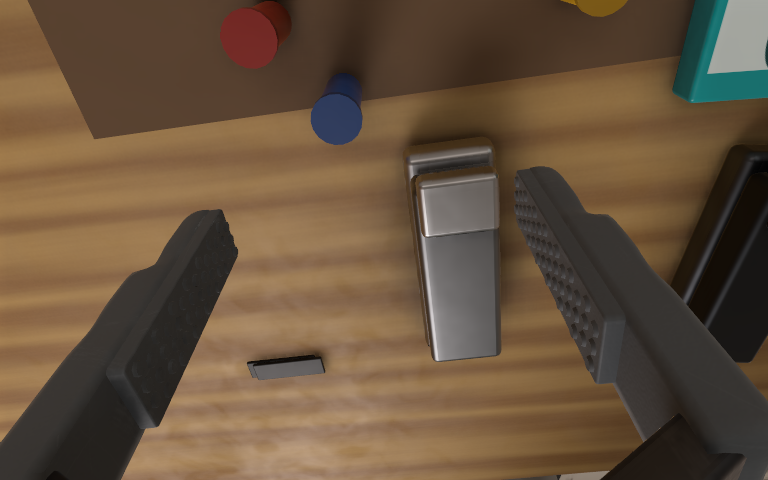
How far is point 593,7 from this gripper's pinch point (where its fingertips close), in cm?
15.7

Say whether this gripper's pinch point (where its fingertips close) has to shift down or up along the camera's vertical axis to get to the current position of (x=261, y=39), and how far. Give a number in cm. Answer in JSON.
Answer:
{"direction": "up", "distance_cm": 8.4}

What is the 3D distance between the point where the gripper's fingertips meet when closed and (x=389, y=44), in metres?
0.171

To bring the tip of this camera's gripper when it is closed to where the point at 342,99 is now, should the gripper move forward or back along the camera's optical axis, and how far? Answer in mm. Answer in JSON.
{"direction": "forward", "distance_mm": 99}

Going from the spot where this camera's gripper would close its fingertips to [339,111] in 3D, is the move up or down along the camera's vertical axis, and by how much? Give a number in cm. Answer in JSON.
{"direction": "up", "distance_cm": 5.6}

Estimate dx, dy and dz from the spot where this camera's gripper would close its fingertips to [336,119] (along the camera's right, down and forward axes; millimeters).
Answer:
(-20, -53, 104)

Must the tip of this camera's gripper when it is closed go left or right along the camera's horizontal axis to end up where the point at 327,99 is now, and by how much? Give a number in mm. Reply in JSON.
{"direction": "left", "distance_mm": 24}

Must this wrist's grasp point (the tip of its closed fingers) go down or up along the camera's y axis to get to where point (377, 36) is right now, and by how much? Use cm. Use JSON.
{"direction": "up", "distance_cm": 10.7}

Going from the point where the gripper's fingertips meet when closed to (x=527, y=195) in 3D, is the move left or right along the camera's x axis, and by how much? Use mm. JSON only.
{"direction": "right", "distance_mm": 39}

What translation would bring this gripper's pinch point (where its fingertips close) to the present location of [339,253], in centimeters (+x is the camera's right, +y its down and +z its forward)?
(-2.8, 1.7, 21.0)

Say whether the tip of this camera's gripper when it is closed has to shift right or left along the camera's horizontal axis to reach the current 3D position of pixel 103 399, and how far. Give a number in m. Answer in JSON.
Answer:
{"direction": "left", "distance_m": 0.044}

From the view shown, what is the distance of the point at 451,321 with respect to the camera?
12.55 inches

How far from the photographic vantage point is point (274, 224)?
33.2cm

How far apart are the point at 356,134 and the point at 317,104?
2.4 cm

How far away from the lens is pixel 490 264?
0.966 feet

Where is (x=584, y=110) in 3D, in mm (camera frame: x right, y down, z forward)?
(122, -79, 291)

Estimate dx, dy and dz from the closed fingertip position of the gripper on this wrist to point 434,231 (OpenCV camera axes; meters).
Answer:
(0.032, 0.003, 0.131)

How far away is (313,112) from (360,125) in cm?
2.4

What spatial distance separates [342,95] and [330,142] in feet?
0.082

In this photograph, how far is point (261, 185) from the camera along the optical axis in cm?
31.6
